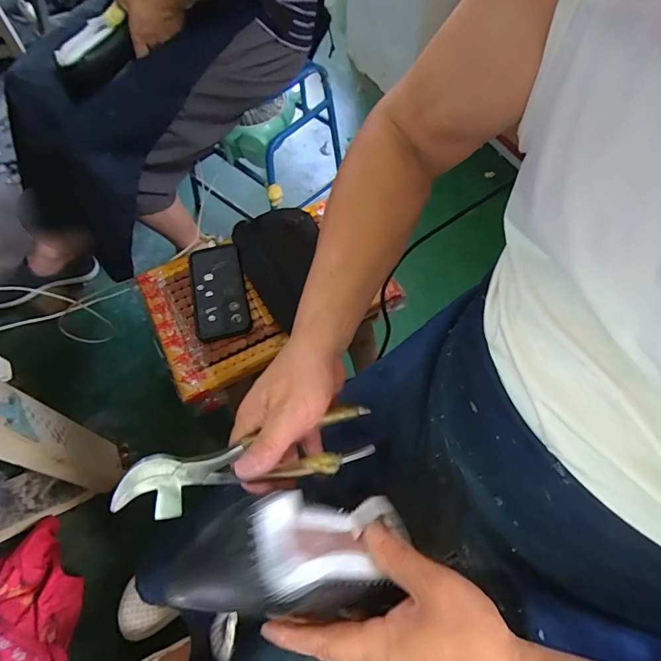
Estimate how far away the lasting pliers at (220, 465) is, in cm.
32.1
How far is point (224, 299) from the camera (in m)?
0.633
